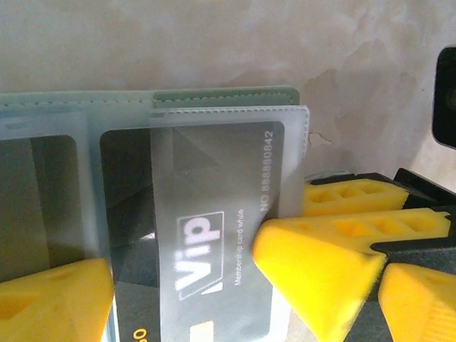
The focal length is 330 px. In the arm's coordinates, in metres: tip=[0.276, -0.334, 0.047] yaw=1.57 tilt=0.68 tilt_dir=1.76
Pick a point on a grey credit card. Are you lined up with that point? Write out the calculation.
Grey credit card: pixel (216, 172)
Where the gripper would land if lowered vertically: (215, 249)
Gap right in the image ≈ 0.001 m
Gap up in the image ≈ 0.026 m
Image right, in the arm's axes = (cos(yaw), sin(yaw)) = (cos(1.57), sin(1.57)) = (0.001, 1.000)
Image up, in the arm's axes = (-sin(yaw), cos(yaw)) = (-1.000, 0.001)
Move = gap right * image right + gap up * image up = 0.001 * (0.001, 1.000) + 0.026 * (-1.000, 0.001) = (-0.026, 0.001) m
Goal = tip + move = (0.276, -0.334) + (-0.026, 0.001) = (0.250, -0.333) m
Distance to move = sqrt((-0.026)^2 + 0.001^2) = 0.026 m
Lined up (within 0.02 m)? 0.026 >= 0.02, so no
